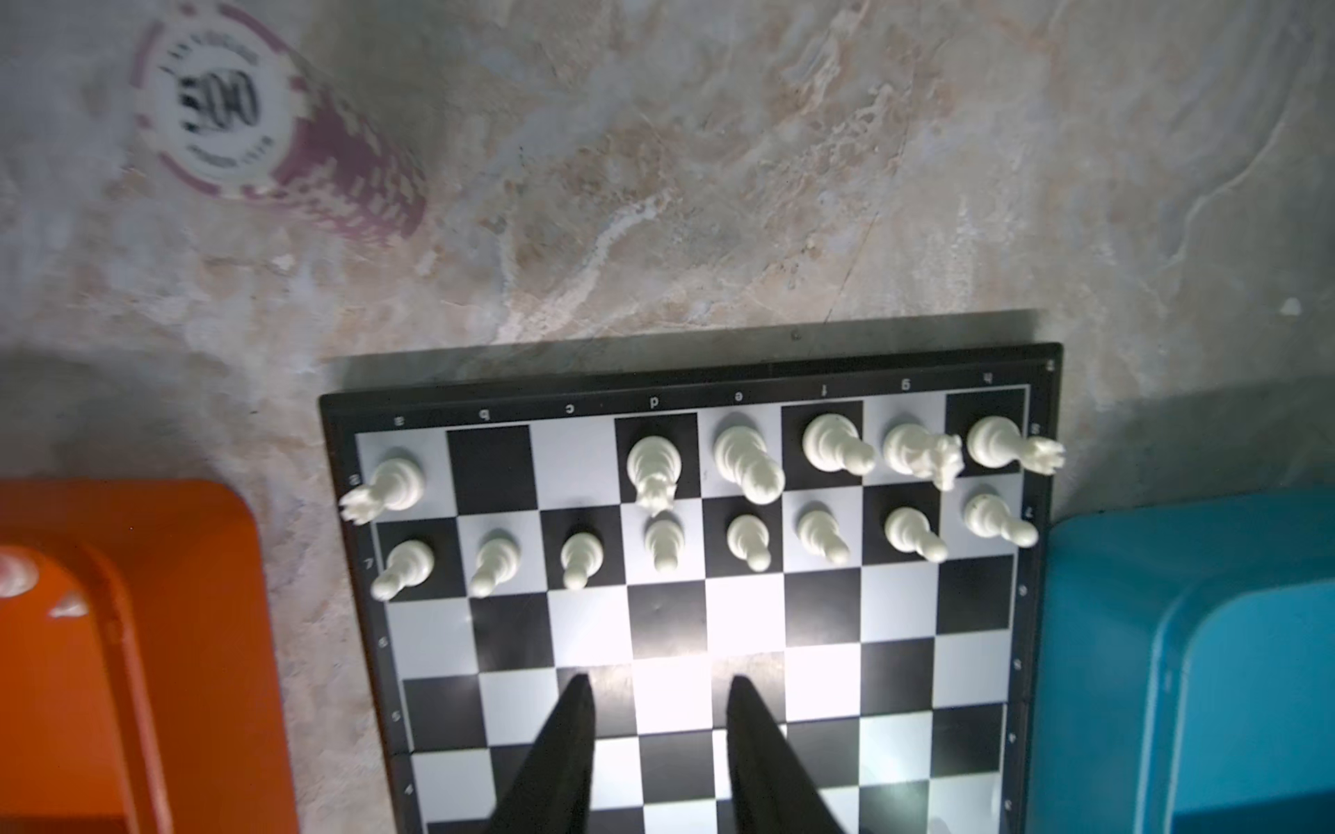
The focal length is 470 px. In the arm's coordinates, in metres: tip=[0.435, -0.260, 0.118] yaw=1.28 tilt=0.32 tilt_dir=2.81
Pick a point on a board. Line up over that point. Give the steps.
Board: pixel (687, 379)
Spot straight below the gripper: (650, 536)
Gap right in the image ≈ 0.015 m
Gap up in the image ≈ 0.056 m
Image right, in the arm's axes = (cos(yaw), sin(yaw)) = (cos(1.28), sin(1.28)) = (0.287, 0.958)
Image up, in the arm's axes = (-sin(yaw), cos(yaw)) = (-0.958, 0.287)
Move = gap right × image right + gap up × image up = 0.015 × (0.287, 0.958) + 0.056 × (-0.958, 0.287) = (-0.049, 0.030) m
Target = tip + move = (0.435, -0.260) + (-0.049, 0.030) = (0.386, -0.230) m
Length of the move = √((-0.049)² + 0.030²) = 0.057 m
Already lined up (within 0.02 m)? 0.057 ≥ 0.02, so no
